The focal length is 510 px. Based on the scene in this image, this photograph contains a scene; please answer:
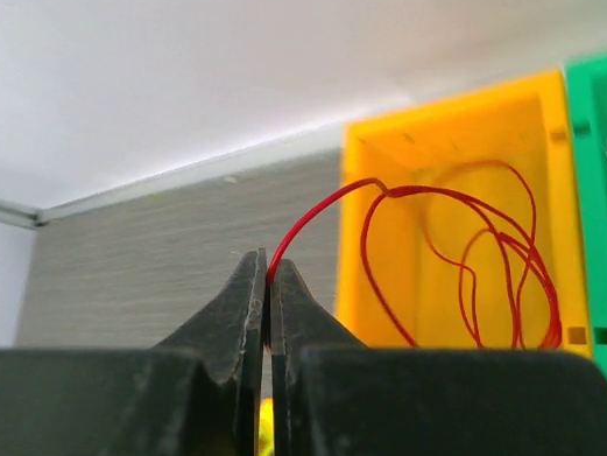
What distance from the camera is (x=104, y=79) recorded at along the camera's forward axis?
1.243 feet

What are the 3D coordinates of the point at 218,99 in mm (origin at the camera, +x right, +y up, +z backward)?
(-68, 102, -396)

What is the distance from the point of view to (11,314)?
0.703 meters

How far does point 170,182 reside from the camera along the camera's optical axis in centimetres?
54.4

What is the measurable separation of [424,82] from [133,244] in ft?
1.197

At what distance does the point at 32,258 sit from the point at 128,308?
10.77 inches

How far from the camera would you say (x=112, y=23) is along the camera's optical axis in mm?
314

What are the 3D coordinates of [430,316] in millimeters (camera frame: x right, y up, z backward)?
(81, -56, -328)

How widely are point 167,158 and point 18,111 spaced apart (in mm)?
145

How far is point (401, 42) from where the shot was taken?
0.313 meters

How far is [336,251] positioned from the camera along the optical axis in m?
0.389

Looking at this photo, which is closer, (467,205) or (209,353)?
(209,353)

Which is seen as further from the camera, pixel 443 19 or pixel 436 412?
pixel 443 19

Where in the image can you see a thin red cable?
(538, 268)

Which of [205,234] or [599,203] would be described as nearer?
[599,203]

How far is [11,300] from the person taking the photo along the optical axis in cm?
75.4

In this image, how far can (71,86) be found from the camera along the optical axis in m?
0.393

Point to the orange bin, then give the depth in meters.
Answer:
(388, 266), 0.313 meters

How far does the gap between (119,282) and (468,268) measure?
0.390 m
